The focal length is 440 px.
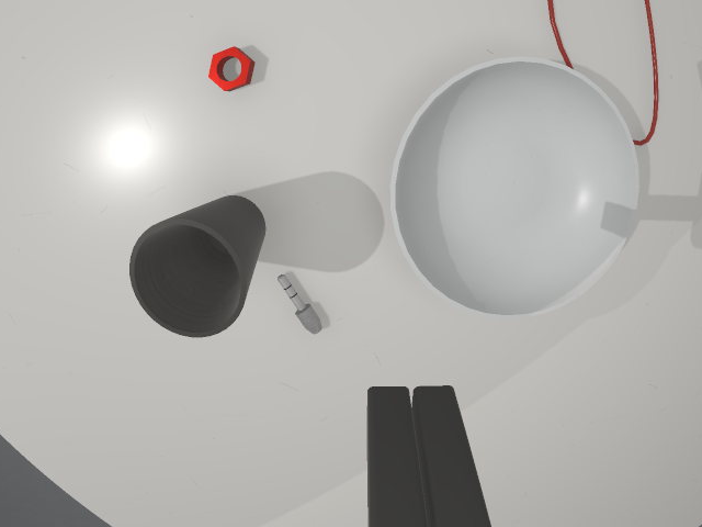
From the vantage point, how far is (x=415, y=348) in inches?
13.27

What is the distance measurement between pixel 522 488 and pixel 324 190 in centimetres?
36.5

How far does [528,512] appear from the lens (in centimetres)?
41.7

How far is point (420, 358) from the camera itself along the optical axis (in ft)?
1.117

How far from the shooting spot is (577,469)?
393 millimetres

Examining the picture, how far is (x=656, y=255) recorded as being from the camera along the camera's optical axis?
30.5 cm

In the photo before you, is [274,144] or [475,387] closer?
[274,144]

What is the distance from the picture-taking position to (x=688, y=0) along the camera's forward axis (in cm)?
22.8

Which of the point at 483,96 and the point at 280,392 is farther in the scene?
the point at 280,392

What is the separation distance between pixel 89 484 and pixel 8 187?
1.160 ft

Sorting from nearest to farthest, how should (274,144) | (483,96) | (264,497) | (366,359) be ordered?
(483,96) → (274,144) → (366,359) → (264,497)

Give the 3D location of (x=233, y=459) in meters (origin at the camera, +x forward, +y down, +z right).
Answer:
(0.387, 0.189, -0.115)

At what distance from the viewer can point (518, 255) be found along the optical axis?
11.74 inches

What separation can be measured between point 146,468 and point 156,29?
413 mm

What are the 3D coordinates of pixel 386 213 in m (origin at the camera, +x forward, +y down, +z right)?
(0.299, -0.034, 0.024)

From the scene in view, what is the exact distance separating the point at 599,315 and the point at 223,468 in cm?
37.7

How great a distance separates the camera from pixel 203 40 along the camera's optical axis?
0.845 feet
